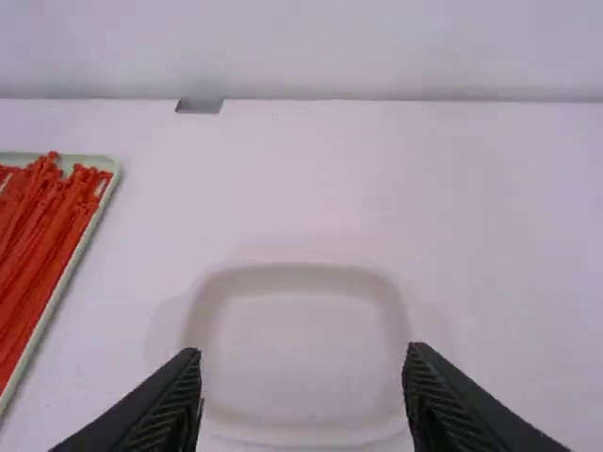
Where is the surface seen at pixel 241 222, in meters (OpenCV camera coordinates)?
(-0.067, -0.008, 0.405)

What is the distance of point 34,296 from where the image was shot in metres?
0.366

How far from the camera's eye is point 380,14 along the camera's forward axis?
1.414ft

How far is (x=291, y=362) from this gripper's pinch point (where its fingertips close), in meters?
0.238

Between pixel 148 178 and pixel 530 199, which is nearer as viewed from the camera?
pixel 530 199

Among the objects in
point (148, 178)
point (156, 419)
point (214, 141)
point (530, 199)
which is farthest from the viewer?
point (214, 141)

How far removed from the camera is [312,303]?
34.6 cm

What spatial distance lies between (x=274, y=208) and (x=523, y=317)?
10.46 inches

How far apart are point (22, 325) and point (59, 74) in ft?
1.257

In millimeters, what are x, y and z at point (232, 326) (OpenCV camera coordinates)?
(-65, 88, 339)

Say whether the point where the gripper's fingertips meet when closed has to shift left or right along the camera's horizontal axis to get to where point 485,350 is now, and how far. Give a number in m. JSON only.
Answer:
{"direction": "right", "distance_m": 0.157}

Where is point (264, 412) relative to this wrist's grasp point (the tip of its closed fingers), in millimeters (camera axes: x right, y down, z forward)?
(-32, 113, 203)

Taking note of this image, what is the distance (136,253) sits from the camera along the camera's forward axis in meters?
0.390

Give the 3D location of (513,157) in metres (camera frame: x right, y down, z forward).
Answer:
(0.251, -0.087, 0.437)

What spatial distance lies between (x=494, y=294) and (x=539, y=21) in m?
0.322

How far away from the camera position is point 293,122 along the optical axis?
0.490 metres

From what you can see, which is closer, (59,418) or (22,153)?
(59,418)

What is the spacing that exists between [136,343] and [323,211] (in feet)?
0.744

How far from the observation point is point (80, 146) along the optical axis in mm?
486

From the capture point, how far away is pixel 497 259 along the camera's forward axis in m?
0.364

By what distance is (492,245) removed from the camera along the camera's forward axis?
1.225 feet

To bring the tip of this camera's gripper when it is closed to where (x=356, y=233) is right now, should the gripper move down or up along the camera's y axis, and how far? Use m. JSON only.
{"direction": "up", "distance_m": 0.032}

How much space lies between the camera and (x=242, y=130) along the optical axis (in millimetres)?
487

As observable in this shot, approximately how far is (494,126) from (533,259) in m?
0.193

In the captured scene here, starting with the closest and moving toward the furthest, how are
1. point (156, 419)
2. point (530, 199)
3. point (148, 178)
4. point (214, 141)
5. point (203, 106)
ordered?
1. point (156, 419)
2. point (530, 199)
3. point (148, 178)
4. point (214, 141)
5. point (203, 106)

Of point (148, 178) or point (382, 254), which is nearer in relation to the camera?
point (382, 254)

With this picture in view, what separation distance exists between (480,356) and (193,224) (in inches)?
12.21
